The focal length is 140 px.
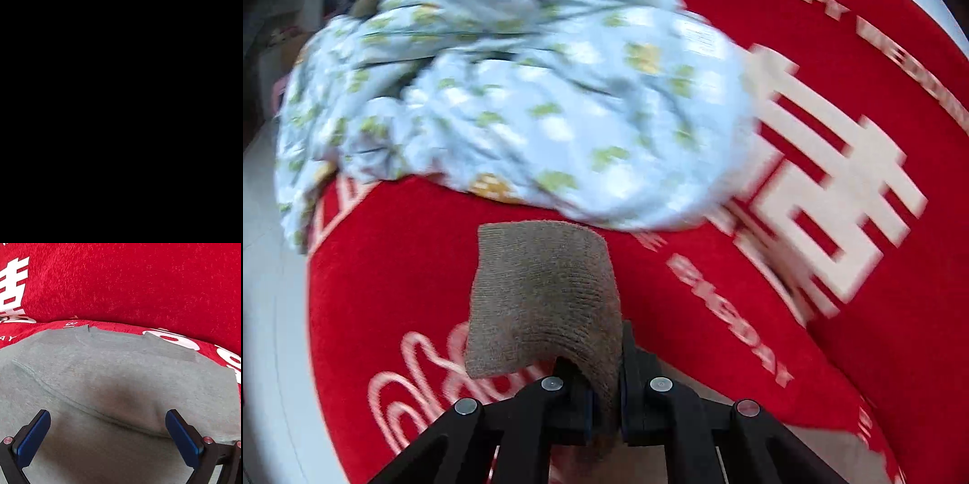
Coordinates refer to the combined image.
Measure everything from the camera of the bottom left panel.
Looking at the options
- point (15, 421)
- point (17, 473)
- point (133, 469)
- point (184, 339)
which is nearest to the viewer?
point (17, 473)

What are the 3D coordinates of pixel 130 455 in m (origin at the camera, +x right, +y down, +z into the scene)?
(0.012, 0.088, 0.111)

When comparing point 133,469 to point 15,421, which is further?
point 15,421

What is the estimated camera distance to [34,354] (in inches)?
8.78

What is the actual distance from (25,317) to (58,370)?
1.233ft

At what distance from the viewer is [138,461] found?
0.348 feet

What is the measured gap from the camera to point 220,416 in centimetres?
14.1

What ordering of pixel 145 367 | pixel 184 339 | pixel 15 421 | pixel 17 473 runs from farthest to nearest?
pixel 184 339 → pixel 145 367 → pixel 15 421 → pixel 17 473

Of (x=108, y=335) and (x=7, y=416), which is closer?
(x=7, y=416)

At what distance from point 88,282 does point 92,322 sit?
0.110 metres

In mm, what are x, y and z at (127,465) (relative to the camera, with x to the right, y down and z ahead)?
(9, 95, 103)

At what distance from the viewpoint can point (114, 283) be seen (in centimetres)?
26.6

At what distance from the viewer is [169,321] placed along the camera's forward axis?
0.981ft

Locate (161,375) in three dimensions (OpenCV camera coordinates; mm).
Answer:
(61, 17, 196)

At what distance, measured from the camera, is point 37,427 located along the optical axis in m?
0.079

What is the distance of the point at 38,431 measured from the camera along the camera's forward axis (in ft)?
0.258

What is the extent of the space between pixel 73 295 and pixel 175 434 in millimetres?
350

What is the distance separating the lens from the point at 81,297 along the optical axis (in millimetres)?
303

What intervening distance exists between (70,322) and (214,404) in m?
0.380

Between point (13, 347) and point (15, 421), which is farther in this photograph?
point (13, 347)

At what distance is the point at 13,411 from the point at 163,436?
18.5cm

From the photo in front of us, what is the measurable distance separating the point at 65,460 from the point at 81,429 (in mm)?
39

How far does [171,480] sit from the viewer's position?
0.089 meters
